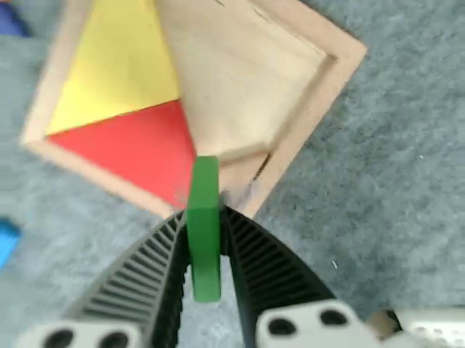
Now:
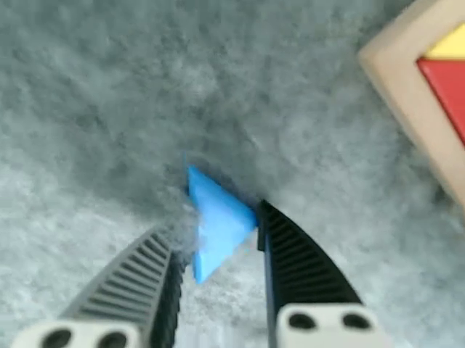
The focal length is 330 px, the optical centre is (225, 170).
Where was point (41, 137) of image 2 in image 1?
out of view
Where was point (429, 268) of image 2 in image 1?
hidden
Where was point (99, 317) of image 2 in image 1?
on the gripper
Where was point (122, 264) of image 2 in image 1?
on the gripper
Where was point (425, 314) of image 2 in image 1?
hidden
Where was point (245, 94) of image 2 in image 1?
out of view
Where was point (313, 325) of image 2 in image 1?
on the gripper
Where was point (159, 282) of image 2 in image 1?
on the gripper
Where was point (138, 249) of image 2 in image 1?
on the gripper
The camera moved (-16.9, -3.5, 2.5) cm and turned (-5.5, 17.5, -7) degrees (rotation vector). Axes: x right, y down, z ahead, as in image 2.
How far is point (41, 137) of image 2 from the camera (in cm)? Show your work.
Same point in image 1: out of view, so can't triangulate
Depth ≈ 9.3 cm
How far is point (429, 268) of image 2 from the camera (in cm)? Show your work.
Same point in image 1: hidden, so can't triangulate
Depth ≈ 14.5 cm
